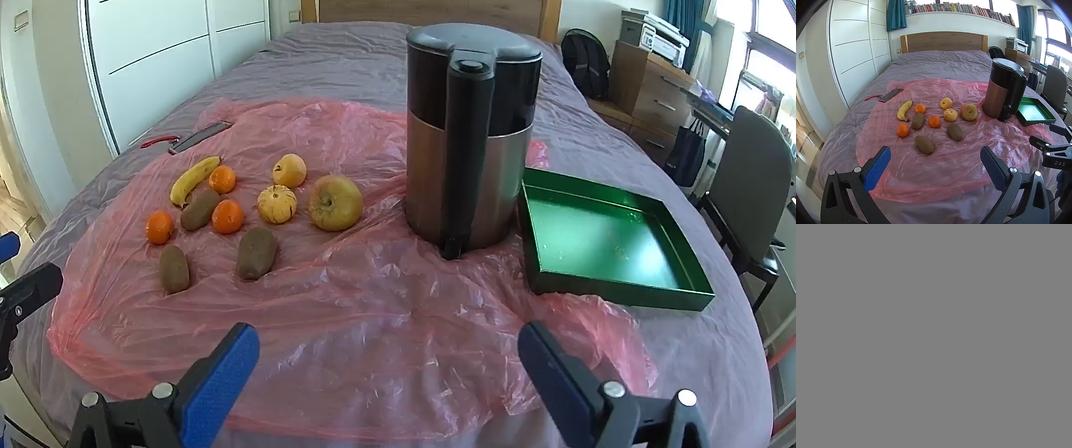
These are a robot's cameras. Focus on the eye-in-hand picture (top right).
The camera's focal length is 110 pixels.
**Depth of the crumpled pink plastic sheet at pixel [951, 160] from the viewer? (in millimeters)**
261 mm

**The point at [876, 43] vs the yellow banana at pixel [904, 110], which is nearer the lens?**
the yellow banana at pixel [904, 110]

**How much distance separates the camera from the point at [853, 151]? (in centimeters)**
29.2 cm

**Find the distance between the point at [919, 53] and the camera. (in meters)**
1.383 m

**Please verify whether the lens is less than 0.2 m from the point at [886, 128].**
no

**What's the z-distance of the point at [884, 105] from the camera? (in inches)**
19.0 in

